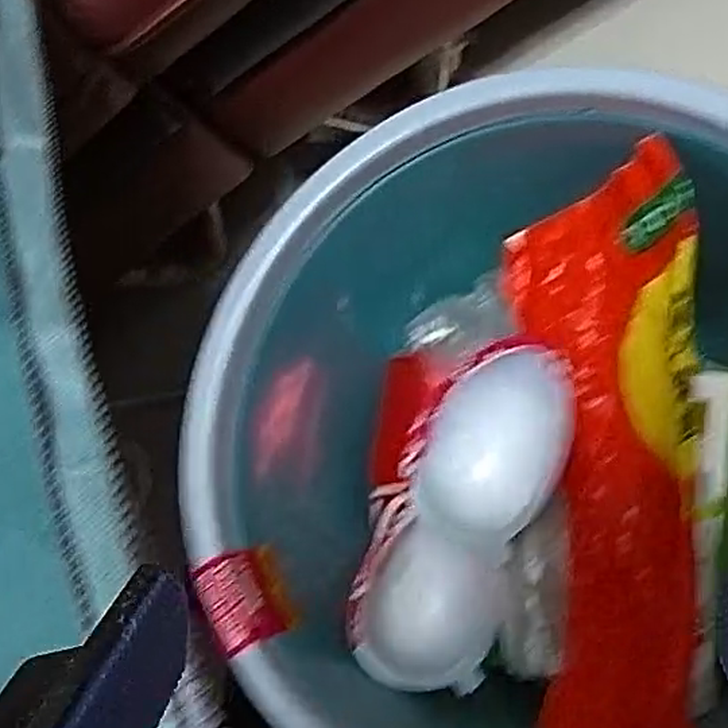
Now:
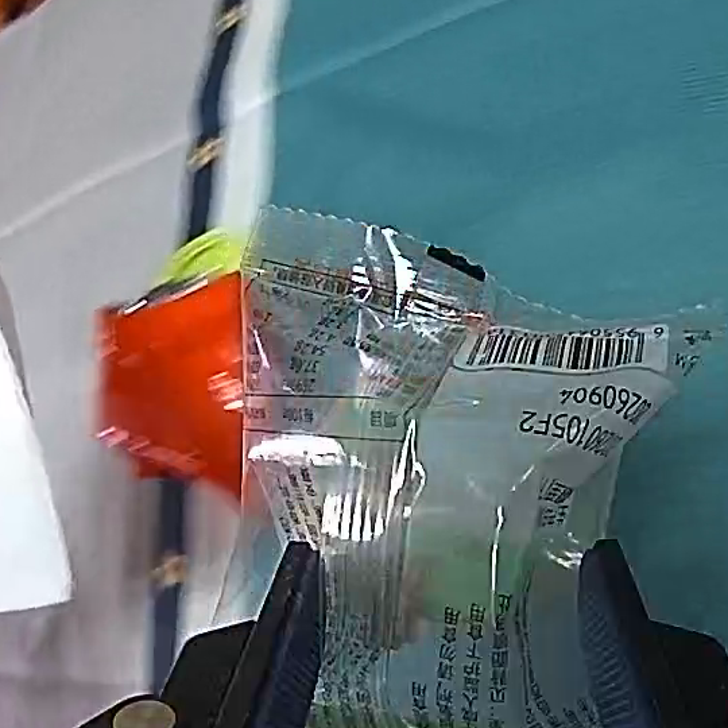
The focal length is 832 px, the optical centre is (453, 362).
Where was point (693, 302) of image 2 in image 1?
out of view
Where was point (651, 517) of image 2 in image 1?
out of view
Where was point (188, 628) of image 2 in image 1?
out of view
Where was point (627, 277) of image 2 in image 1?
out of view
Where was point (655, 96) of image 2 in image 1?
out of view
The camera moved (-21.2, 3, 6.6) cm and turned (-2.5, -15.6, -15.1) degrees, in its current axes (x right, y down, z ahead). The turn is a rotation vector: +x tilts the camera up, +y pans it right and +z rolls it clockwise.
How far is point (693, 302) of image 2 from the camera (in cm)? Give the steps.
Match in image 1: out of view, so can't triangulate
Depth by eye: about 20.8 cm
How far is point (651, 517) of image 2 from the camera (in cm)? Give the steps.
Match in image 1: out of view, so can't triangulate
Depth by eye: about 19.6 cm
